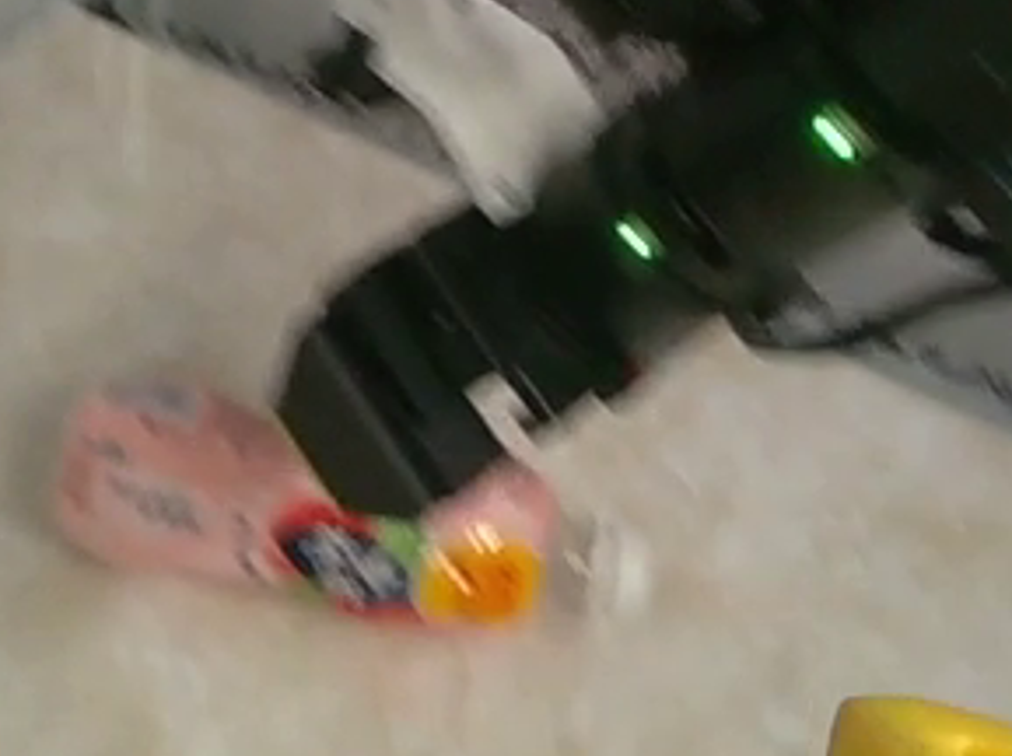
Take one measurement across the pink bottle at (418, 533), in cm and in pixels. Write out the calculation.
Physical size ≈ 22.0 cm
Endpoints: (64, 456), (643, 583)
Size in pixels = √((643 - 64)² + (583 - 456)²) = 593 px
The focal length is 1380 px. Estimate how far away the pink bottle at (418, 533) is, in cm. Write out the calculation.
Depth = focal length × physical size / size in pixels = 1380 × 22.0 / 593 = 51.2 cm
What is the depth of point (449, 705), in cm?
47.6
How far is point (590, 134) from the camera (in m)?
0.334
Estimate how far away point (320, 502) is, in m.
0.465
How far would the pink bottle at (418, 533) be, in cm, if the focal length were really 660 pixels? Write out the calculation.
Depth = focal length × physical size / size in pixels = 660 × 22.0 / 593 = 24.5 cm
